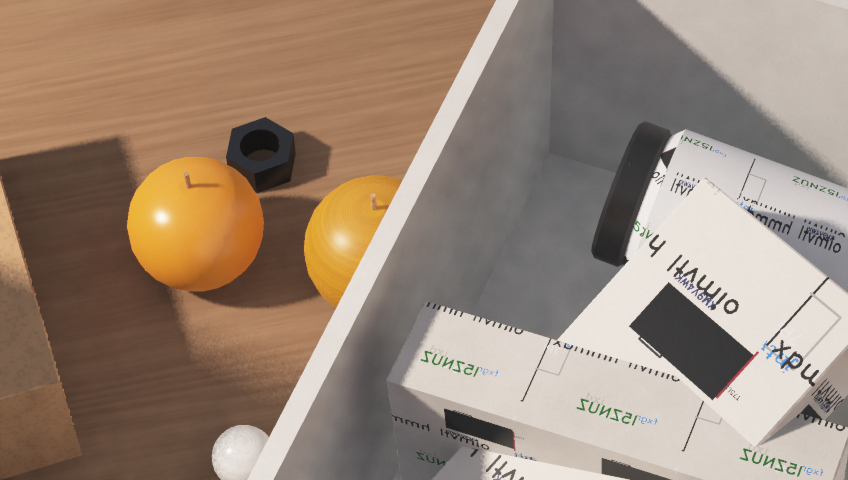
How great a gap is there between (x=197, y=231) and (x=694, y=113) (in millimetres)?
246

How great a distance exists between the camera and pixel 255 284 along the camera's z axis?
1.116 metres

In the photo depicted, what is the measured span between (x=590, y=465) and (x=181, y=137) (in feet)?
1.209

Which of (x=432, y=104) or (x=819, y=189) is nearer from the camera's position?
(x=819, y=189)

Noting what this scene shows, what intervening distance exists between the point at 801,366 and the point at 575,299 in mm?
238

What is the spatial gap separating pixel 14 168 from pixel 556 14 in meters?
0.300

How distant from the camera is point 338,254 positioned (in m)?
1.057

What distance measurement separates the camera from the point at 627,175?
0.961m

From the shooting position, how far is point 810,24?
1.003 metres

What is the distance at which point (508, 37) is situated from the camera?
0.998 m

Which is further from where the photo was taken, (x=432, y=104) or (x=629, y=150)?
(x=432, y=104)

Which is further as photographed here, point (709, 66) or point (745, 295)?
point (709, 66)

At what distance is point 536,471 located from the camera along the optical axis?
905 millimetres

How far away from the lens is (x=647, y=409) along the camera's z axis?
887mm

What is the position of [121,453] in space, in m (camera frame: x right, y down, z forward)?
(-0.143, 0.101, 1.062)

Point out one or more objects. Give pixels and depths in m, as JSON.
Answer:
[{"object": "ball", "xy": [238, 452], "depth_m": 1.027}]

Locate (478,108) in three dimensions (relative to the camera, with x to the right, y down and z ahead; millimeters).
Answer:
(24, -58, 985)

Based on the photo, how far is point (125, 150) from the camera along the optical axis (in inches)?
45.97
